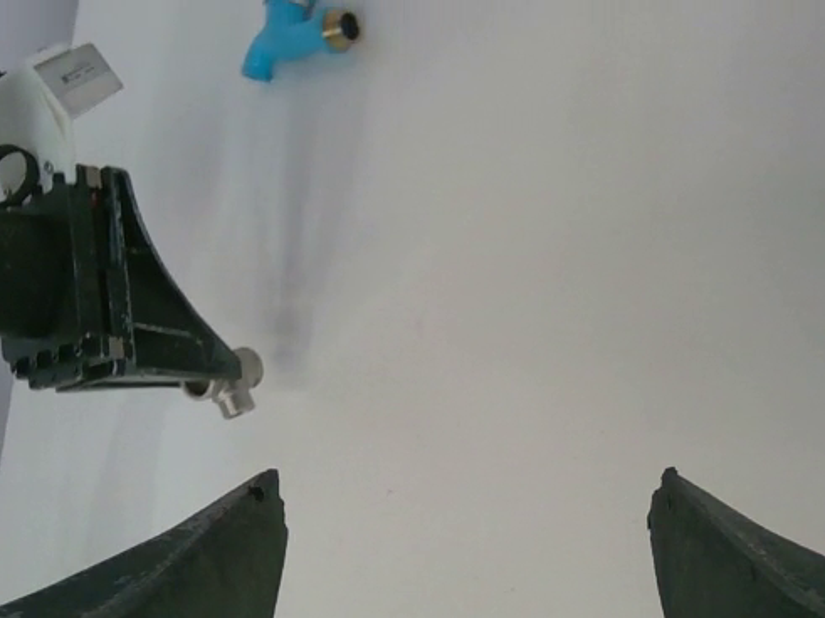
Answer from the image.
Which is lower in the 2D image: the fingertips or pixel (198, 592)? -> Pixel (198, 592) is lower in the 2D image.
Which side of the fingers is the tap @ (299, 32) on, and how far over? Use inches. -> The sideways correction needed to align the end effector with the tap @ (299, 32) is 4.4 in left.
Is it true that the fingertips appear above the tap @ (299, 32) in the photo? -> No.
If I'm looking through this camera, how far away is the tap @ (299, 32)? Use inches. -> Relative to the camera, the tap @ (299, 32) sits at a depth of 18.5 in.
